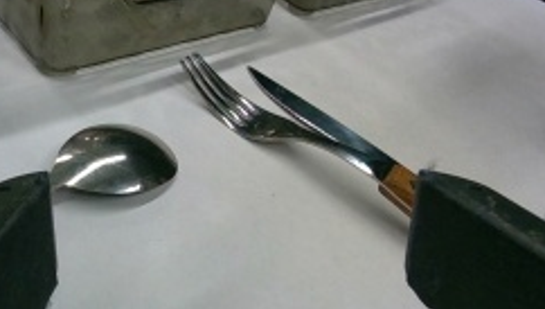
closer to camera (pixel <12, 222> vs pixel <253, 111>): pixel <12, 222>
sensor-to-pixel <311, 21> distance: 334 millimetres
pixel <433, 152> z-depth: 269 millimetres
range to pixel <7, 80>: 195 millimetres
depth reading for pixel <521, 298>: 77 millimetres
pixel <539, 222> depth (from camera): 81 millimetres
